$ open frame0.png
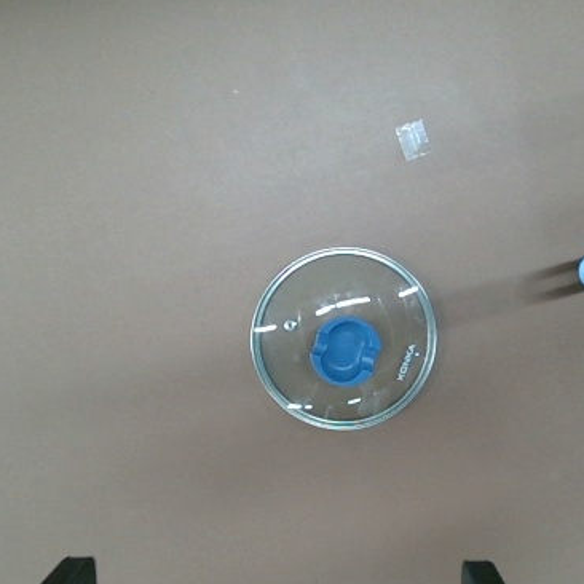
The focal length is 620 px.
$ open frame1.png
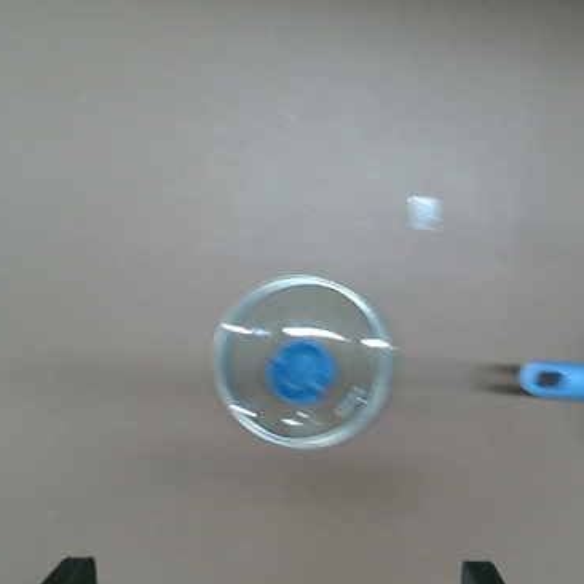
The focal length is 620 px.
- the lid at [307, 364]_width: 17.6 centimetres
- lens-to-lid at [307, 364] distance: 55.7 centimetres
